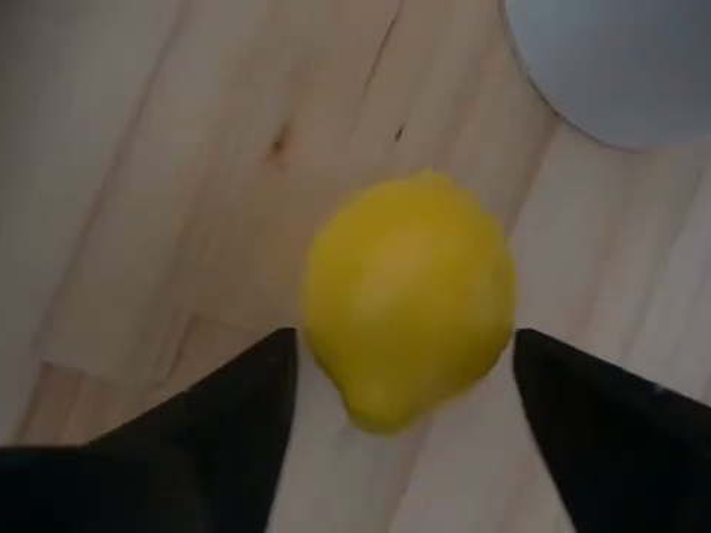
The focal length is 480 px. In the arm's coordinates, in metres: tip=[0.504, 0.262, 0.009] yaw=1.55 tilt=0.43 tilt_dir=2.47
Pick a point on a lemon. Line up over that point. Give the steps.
Lemon: pixel (409, 296)
Spot straight below the gripper: (408, 355)
Error right in the picture: about -0.005 m
Error up in the picture: about 0.014 m
Picture right, in the arm's axes = (cos(yaw), sin(yaw)) = (cos(1.55), sin(1.55)) = (0.021, 1.000)
Picture up, in the arm's axes = (-sin(yaw), cos(yaw)) = (-1.000, 0.021)
Move = error right * picture right + error up * picture up = -0.005 * (0.021, 1.000) + 0.014 * (-1.000, 0.021) = (-0.014, -0.005) m
Goal = tip + move = (0.504, 0.262) + (-0.014, -0.005) = (0.490, 0.257) m
Distance to move = sqrt((-0.014)^2 + (-0.005)^2) = 0.015 m
Lined up to begin with (within 0.02 m)? 0.015 < 0.02, so yes
